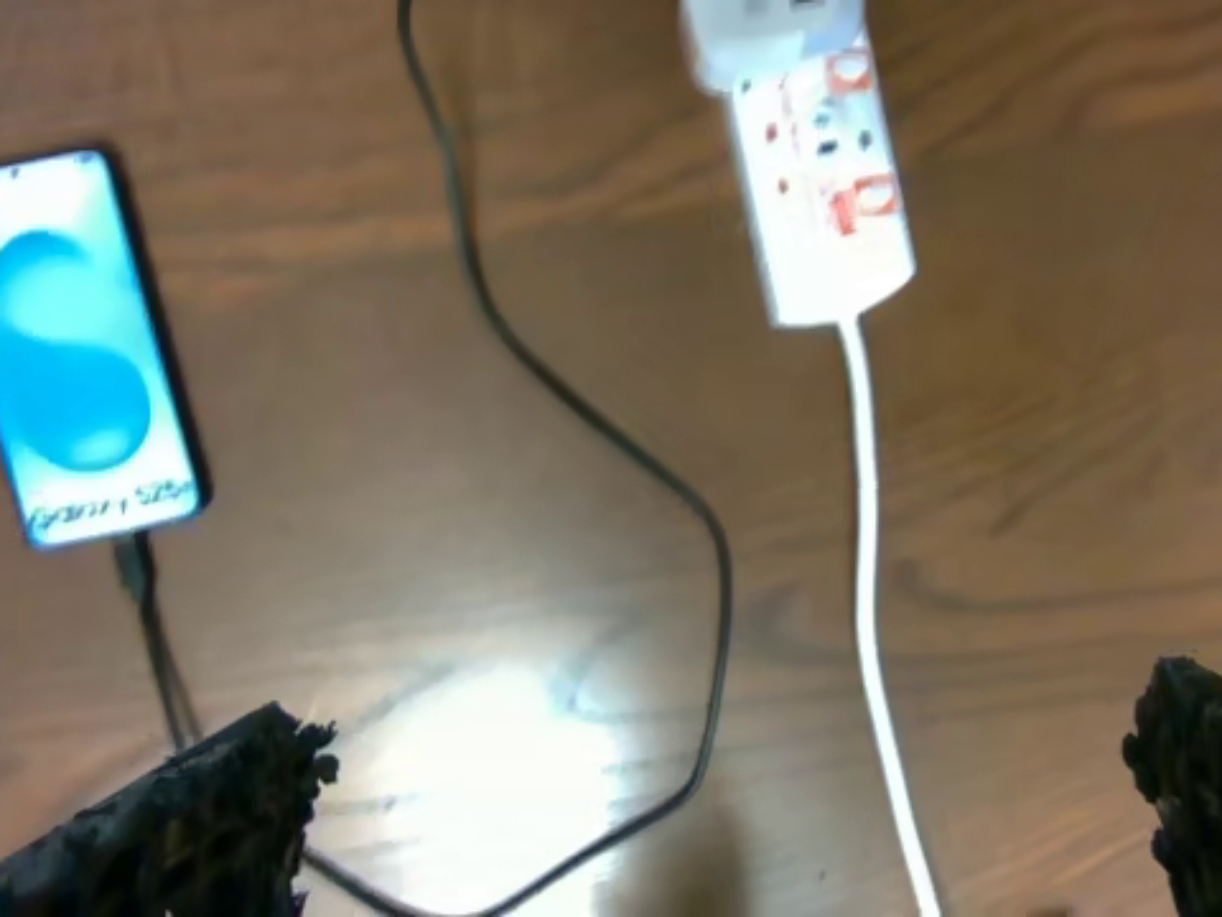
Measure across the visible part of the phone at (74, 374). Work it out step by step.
Real size ~ 15.6 cm
Endpoints: (15, 163), (120, 533)
Apparent size = sqrt((120 - 15)**2 + (533 - 163)**2) = 385 px
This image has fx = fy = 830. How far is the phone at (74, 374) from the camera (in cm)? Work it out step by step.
Distance = focal length * real size / apparent size = 830 * 15.6 / 385 = 33.6 cm
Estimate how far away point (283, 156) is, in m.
0.350
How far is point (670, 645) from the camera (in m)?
0.385
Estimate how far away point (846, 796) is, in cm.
40.1
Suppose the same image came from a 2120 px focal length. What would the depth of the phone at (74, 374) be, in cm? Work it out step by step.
Distance = focal length * real size / apparent size = 2120 * 15.6 / 385 = 85.9 cm
